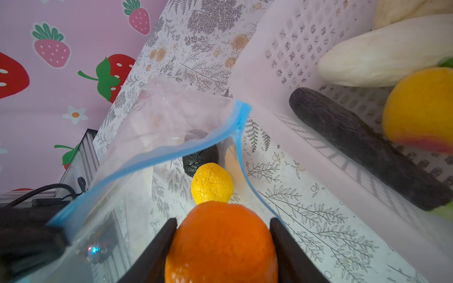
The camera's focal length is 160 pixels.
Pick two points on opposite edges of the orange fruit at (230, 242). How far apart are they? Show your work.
Physical size ≈ 4.8 cm
Edges: (172, 242), (272, 242)
Apparent size = 272 - 172 = 100 px
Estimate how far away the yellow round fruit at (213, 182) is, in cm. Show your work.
Physical size ≈ 5.1 cm
Edges: (191, 184), (232, 181)
Apparent size = sqrt((232 - 191)^2 + (184 - 181)^2) = 41 px
Depth = focal length * physical size / apparent size = 160 * 5.1 / 41 = 19.9 cm
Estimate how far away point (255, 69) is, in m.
0.155
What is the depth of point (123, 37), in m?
0.498
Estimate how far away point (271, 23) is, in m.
0.146
